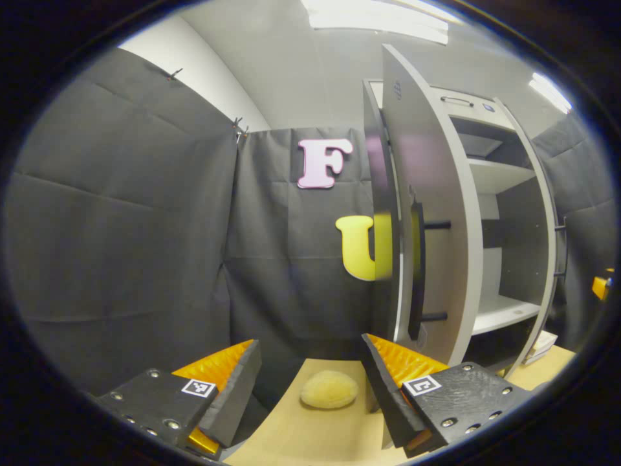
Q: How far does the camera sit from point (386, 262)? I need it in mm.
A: Approximately 461 millimeters.
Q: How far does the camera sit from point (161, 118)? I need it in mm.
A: Approximately 563 millimeters.
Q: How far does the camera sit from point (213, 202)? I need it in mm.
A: Approximately 884 millimeters.
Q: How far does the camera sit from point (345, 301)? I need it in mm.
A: Approximately 854 millimeters.
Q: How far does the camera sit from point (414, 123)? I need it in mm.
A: Approximately 225 millimeters.
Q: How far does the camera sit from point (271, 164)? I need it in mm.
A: Approximately 1044 millimeters.
